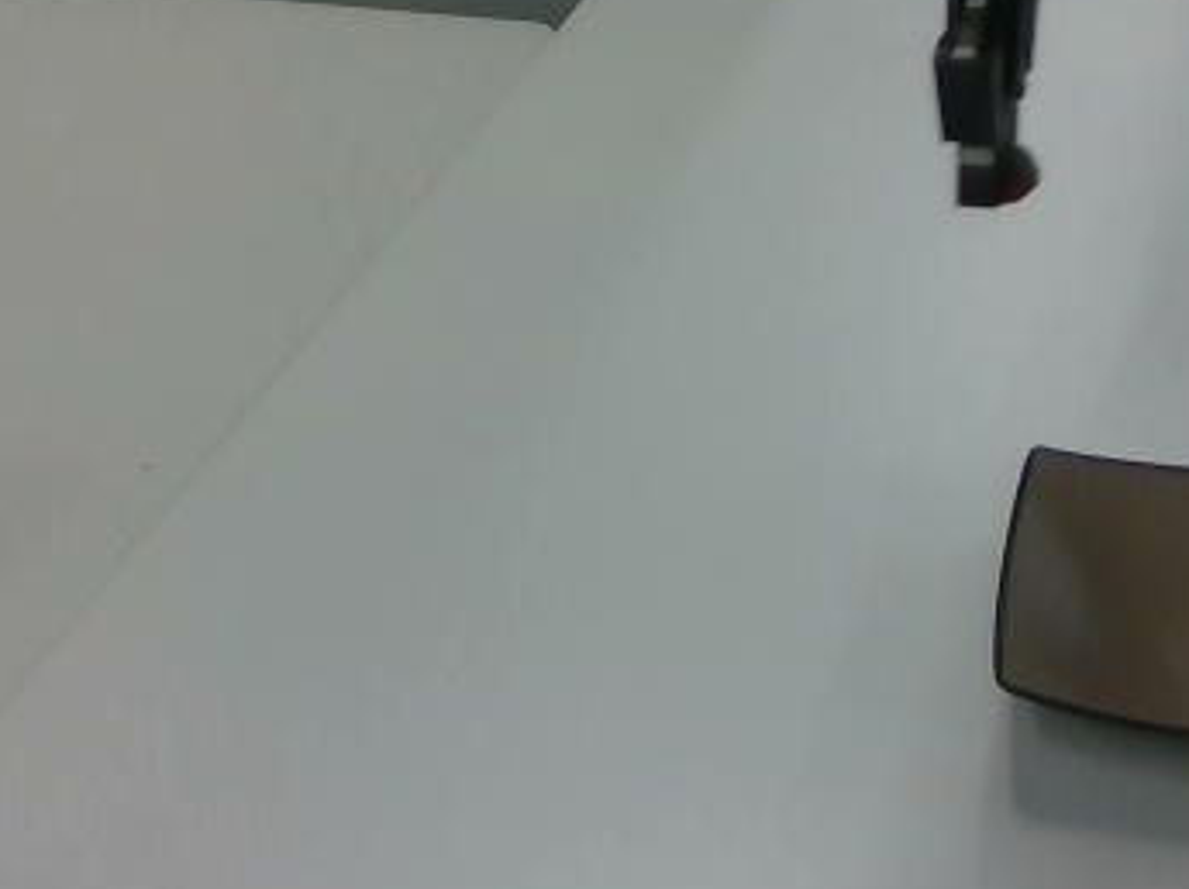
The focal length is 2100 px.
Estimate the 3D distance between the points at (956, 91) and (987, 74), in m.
0.021
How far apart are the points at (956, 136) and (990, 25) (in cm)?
5.5
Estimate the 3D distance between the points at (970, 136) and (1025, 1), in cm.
6.4
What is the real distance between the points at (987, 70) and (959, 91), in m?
0.023
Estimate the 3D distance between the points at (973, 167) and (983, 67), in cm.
7.8
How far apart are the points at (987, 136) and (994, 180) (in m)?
0.045
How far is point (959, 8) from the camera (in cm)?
94.6
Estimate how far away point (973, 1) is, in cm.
94.7
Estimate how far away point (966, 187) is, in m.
1.009
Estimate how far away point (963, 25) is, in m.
0.944
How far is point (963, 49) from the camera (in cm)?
93.5
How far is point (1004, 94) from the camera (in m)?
0.978
